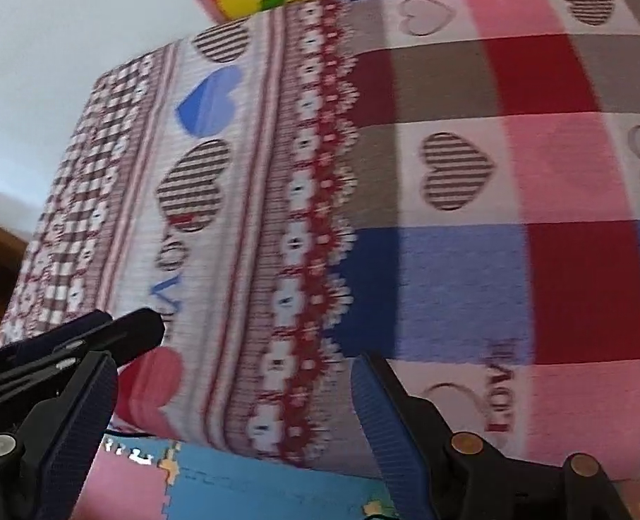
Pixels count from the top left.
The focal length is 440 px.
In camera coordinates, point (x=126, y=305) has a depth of 31 cm.
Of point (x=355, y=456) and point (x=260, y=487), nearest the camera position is point (x=355, y=456).
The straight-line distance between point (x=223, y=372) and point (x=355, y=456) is 10 cm.
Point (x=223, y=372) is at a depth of 26 cm.
